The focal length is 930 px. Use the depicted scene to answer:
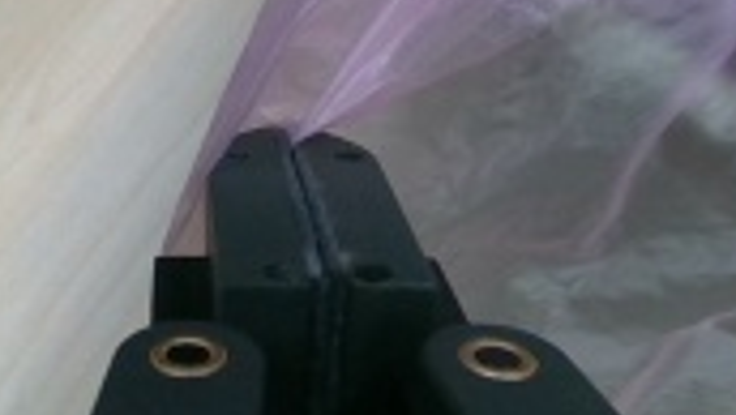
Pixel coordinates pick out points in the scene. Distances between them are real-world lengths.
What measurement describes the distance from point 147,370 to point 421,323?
0.085 feet

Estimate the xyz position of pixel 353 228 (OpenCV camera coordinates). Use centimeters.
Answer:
(-0.2, 0.2, 9.4)

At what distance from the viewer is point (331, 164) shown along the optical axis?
0.118 metres

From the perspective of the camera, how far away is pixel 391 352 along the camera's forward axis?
0.282ft

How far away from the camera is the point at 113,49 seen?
1.129ft

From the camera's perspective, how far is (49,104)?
329mm

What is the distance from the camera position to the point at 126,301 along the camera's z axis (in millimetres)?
295

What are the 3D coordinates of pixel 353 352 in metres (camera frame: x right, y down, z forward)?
(-0.002, 0.013, 0.085)

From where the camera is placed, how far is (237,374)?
0.072 m

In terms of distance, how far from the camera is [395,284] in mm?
85

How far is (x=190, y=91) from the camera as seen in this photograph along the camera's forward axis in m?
0.338

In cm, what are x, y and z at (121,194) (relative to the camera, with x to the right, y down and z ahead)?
(-8.5, -0.4, 31.4)

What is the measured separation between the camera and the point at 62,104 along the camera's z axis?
33.0 centimetres
